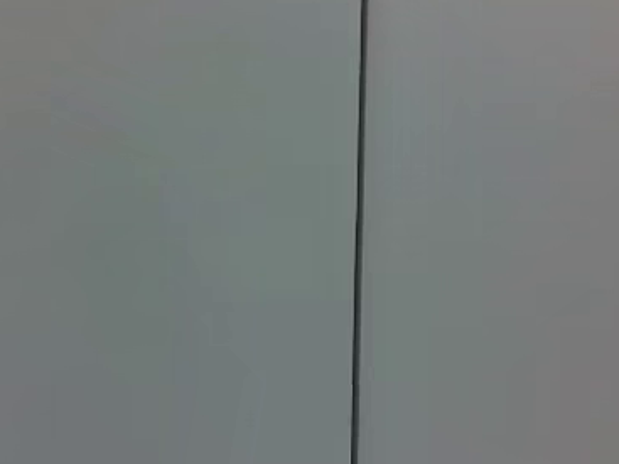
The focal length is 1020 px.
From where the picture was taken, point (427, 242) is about 54.5 cm away.
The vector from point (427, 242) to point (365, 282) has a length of 4.0 cm.
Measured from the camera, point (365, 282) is 54.2 cm away.
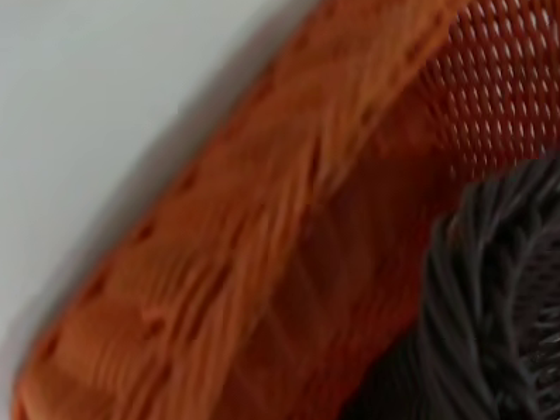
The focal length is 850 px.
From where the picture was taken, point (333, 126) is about 22.3 cm away.
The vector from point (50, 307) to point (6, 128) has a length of 5.7 cm.
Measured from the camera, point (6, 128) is 23.8 cm away.
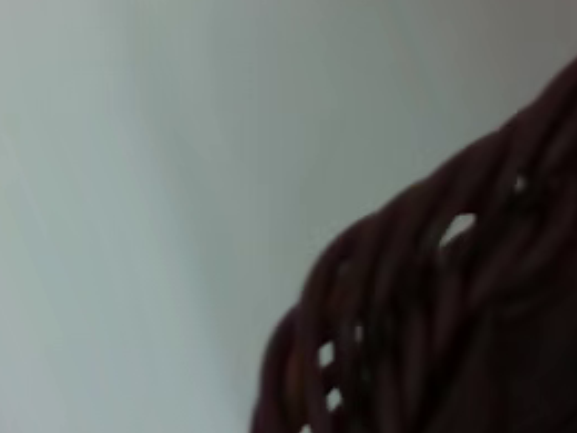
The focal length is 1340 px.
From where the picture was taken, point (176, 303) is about 24.6 cm away.
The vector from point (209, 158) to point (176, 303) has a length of 2.8 cm.
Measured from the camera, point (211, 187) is 25.0 cm away.
